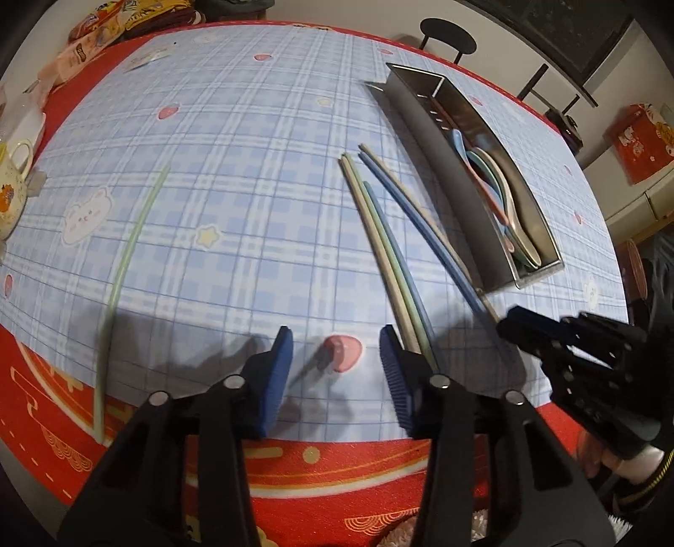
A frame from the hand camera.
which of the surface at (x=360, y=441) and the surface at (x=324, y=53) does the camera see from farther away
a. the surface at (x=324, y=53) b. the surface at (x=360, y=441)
a. the surface at (x=324, y=53)
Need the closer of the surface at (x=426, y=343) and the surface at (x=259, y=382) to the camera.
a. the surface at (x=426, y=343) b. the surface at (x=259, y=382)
b. the surface at (x=259, y=382)
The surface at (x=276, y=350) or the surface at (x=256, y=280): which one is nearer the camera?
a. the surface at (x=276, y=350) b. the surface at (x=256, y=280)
a. the surface at (x=276, y=350)
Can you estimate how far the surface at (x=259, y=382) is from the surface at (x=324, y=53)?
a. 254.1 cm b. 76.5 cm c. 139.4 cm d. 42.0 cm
d. 42.0 cm
